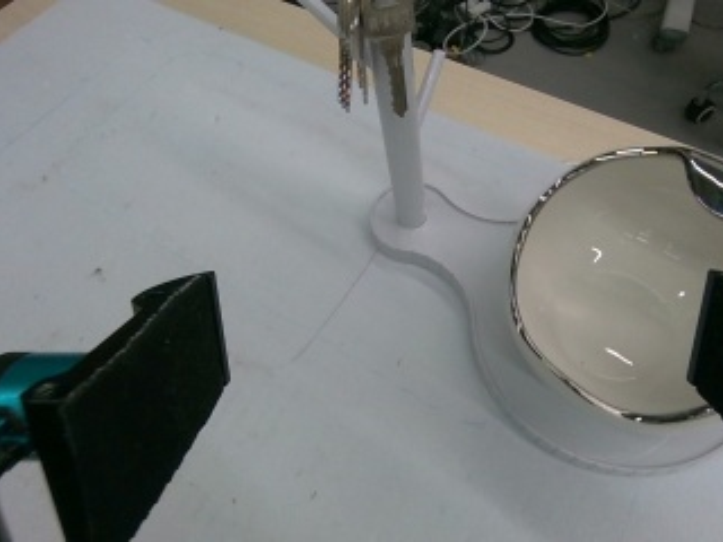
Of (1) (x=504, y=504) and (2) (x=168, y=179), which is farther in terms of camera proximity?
(2) (x=168, y=179)

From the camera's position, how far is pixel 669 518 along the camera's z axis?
240 mm

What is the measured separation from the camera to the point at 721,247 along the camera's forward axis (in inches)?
8.82

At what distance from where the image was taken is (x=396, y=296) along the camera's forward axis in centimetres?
32.2

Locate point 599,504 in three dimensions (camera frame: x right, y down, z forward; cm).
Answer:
(12.6, 12.4, 24.8)

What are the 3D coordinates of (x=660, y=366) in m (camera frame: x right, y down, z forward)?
(0.165, 0.053, 0.256)

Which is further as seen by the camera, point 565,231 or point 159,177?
point 159,177

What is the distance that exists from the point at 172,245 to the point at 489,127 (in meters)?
0.26

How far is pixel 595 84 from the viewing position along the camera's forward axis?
4.071ft

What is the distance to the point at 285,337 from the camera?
0.32 meters

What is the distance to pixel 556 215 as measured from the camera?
0.25 metres

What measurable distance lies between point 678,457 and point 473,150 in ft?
0.80

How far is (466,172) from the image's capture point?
1.182 ft

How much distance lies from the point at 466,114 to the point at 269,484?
0.31 metres

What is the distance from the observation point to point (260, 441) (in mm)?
292

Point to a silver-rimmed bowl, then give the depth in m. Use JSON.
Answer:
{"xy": [629, 296], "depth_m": 0.275}

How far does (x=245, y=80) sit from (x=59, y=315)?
24.3cm

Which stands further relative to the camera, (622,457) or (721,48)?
(721,48)
